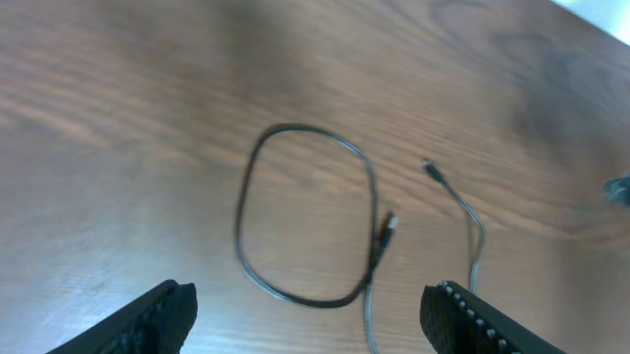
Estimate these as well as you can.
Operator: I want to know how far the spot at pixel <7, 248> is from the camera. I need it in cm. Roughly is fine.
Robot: Measured from the camera, the spot at pixel <7, 248> is 24 cm away.
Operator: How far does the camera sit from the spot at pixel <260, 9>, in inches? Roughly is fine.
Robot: The range from the camera to the spot at pixel <260, 9> is 13 in.
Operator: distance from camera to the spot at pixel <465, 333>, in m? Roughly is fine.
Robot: The distance from the camera to the spot at pixel <465, 333> is 0.08 m.
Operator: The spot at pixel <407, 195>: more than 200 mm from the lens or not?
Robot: Yes
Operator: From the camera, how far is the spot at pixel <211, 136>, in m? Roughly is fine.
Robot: The spot at pixel <211, 136> appears at a camera distance of 0.30 m.
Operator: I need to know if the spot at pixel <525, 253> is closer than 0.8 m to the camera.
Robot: Yes
